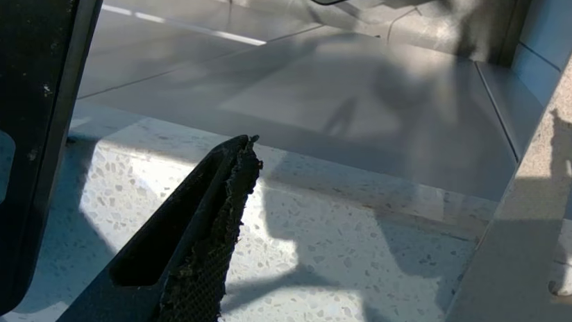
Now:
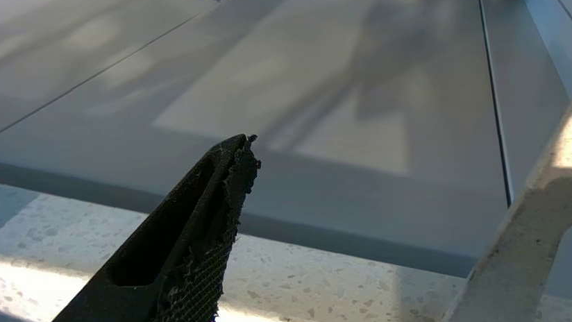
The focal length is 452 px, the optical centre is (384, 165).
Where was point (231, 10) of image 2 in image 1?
[265, 52]
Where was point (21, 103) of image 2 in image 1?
[100, 81]
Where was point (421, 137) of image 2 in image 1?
[444, 142]
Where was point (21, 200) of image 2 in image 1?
[131, 118]
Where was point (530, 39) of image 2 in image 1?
[524, 99]
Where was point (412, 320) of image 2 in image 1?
[471, 218]
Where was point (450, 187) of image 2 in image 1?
[475, 173]
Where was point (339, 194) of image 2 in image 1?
[383, 166]
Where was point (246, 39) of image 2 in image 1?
[284, 70]
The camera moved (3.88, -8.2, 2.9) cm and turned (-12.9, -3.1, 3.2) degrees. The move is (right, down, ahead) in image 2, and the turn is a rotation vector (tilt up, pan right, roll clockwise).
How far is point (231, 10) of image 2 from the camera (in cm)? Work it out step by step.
Match in image 1: (265, 52)
Lens distortion: small
With the camera's turn undone = (265, 52) rotated by (12.9, 3.1, -3.2) degrees = (272, -55)
Disparity in y = -55 − 10 = -65 px
Pixels from centre = -55 − 165 = -220 px
Depth = (focal length × move down − pixels from centre × move ahead) ÷ disparity = (452 × (-8.2) − (-220) × 2.9) ÷ (-65) = (-3706.4 − (-638)) ÷ (-65) = -3068.4 ÷ (-65) = 47.2 cm
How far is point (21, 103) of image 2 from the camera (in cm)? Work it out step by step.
Match in image 1: (100, 81)
Lens distortion: small
With the camera's turn undone = (100, 81) rotated by (12.9, 3.1, -3.2) degrees = (109, -10)
Disparity in y = -10 − 103 = -113 px
Pixels from centre = -10 − 165 = -175 px
Depth = (focal length × move down − pixels from centre × move ahead) ÷ disparity = (452 × (-8.2) − (-175) × 2.9) ÷ (-113) = (-3706.4 − (-507.5)) ÷ (-113) = -3198.9 ÷ (-113) = 28.3 cm
